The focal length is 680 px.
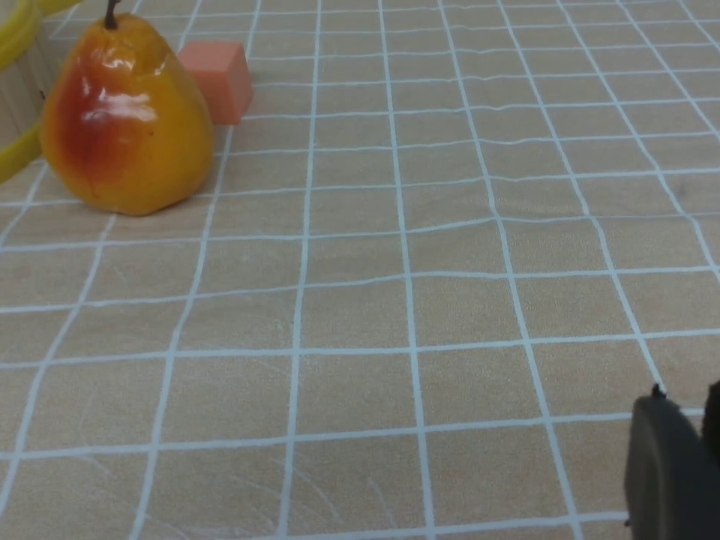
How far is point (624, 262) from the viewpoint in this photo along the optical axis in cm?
31.6

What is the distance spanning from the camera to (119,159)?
12.71 inches

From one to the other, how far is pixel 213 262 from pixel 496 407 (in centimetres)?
15.0

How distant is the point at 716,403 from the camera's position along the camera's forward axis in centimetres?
10.9

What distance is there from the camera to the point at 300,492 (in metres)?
0.236

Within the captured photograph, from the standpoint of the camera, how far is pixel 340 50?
495 millimetres

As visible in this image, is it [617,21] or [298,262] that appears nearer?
[298,262]

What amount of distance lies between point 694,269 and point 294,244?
0.190 meters

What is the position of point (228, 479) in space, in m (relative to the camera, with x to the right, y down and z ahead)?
(-0.046, 0.073, 0.241)

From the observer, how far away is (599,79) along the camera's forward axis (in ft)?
1.482

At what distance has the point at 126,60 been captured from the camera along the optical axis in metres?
0.314

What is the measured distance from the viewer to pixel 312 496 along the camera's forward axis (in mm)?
235

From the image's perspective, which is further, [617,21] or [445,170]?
[617,21]

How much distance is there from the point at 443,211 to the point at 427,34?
216 millimetres

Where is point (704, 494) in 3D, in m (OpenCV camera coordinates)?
(0.041, 0.027, 0.079)

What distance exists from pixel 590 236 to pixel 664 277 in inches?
1.62

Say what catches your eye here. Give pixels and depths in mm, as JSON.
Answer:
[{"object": "orange cube", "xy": [217, 79], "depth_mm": 403}]
